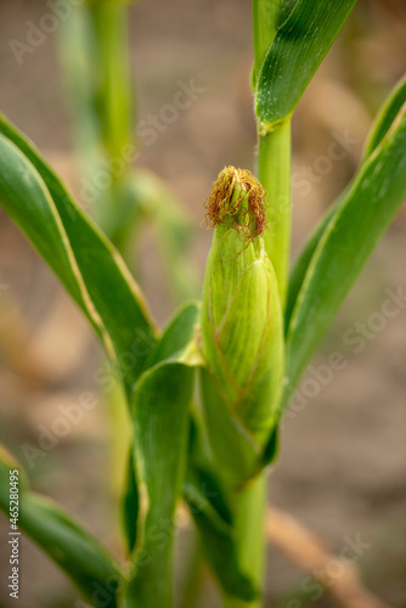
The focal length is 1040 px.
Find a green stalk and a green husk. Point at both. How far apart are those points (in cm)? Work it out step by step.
Green stalk: at (277, 196), depth ≈ 63.1 cm
Green husk: at (240, 325), depth ≈ 60.9 cm
Gap in the image plane ≈ 8.1 cm
Depth gap = 63.1 - 60.9 = 2.2 cm
Straight-line distance = √(gap in the image plane² + depth gap²) = √(8.1² + 2.2²) = 8.4 cm
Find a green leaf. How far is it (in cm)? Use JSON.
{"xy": [157, 356], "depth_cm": 66.8}
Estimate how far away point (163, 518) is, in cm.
67.6
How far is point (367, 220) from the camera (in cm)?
65.8
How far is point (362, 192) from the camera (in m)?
0.650
